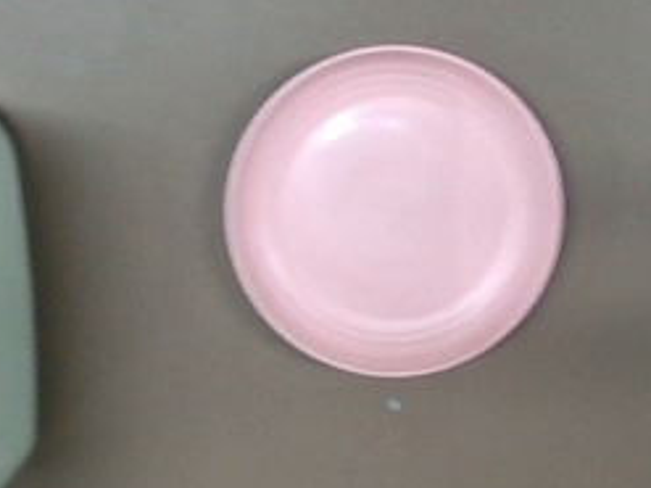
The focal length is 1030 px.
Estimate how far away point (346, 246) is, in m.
0.635
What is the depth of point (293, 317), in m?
0.632
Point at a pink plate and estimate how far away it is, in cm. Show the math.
Position in the image: (394, 180)
Endpoints: (225, 212), (562, 212)
Span in the image = 562 - 225 = 337 px
Real span ≈ 20.3 cm
Distance from the camera = focal length × real span / span in the image = 1030 × 20.3 / 337 = 62.0 cm
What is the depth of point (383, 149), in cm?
62.3
